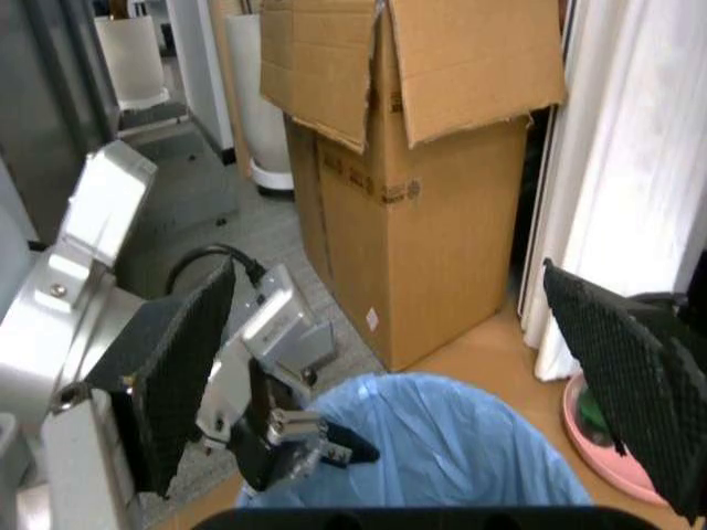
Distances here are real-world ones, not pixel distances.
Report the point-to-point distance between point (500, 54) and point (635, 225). About 30.3 cm.
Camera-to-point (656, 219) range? About 55.1 cm.
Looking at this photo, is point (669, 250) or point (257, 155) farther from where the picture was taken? Point (257, 155).
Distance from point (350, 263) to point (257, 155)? About 70.1 cm.
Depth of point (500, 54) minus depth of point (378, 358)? About -23.4 cm.
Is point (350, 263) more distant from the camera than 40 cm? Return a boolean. True
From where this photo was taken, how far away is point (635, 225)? About 56.6 cm.
